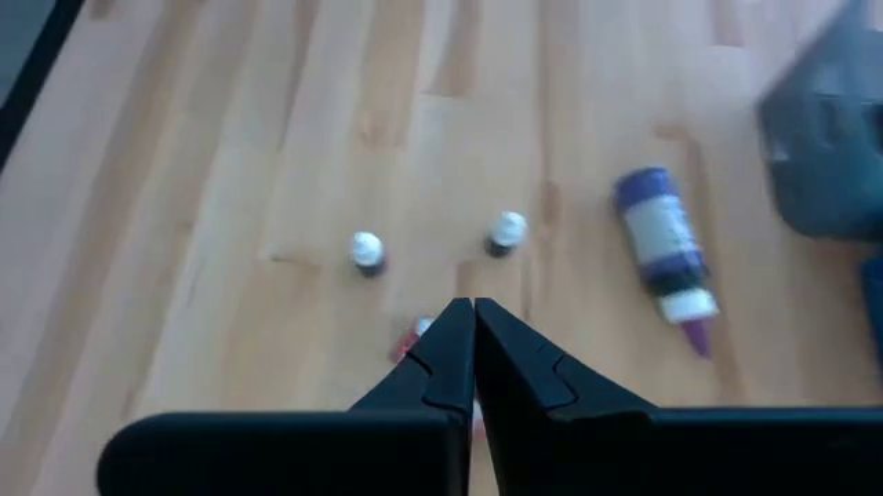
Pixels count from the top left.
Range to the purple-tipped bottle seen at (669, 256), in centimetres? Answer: about 26.7 cm
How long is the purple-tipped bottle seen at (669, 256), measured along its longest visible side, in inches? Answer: about 4.7 in
